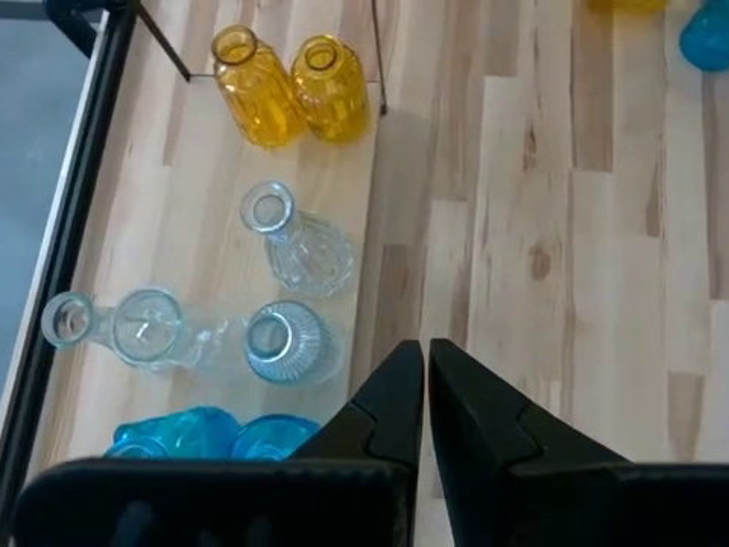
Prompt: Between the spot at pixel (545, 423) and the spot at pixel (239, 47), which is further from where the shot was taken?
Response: the spot at pixel (239, 47)

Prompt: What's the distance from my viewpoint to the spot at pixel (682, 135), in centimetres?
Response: about 47.7 cm

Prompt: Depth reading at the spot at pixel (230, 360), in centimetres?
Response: about 43.6 cm

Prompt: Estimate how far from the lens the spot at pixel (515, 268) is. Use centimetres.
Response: about 46.8 cm

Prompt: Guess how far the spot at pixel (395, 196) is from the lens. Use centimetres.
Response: about 49.8 cm

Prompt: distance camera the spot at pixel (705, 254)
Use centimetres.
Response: about 44.9 cm

